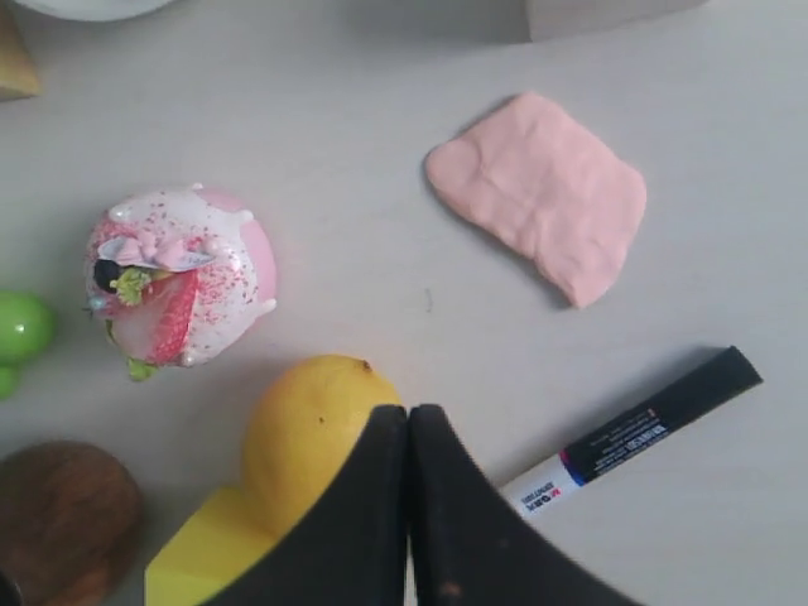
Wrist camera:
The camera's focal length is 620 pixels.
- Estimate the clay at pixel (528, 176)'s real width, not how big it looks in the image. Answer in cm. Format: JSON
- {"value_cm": 4.9}
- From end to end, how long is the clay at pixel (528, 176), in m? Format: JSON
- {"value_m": 0.073}
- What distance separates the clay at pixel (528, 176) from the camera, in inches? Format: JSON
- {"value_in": 9.0}
